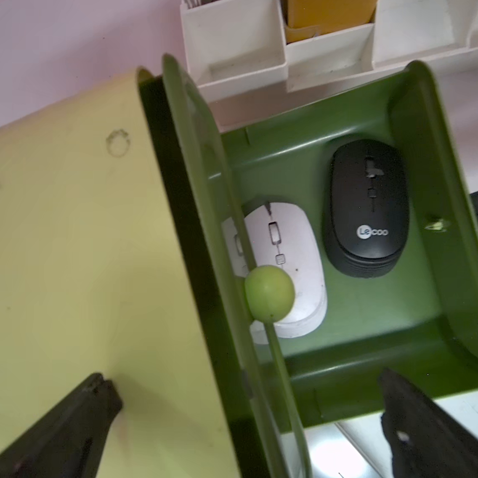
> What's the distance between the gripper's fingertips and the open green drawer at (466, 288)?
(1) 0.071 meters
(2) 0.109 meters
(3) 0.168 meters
3
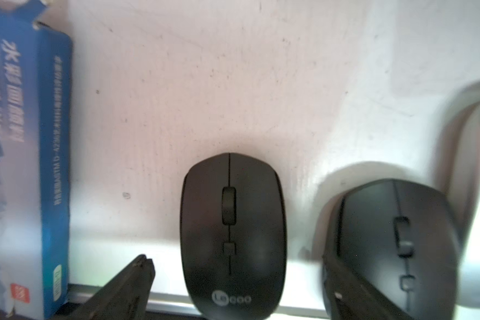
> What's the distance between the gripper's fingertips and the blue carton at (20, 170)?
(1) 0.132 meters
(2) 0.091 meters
1
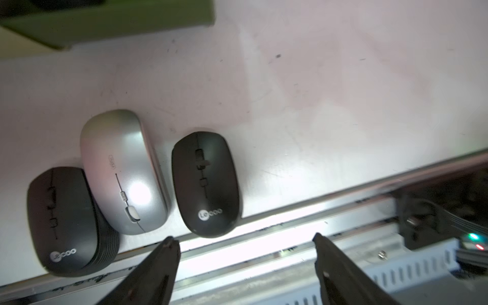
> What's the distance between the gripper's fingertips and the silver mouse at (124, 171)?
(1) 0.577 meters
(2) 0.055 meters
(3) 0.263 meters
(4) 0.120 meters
4
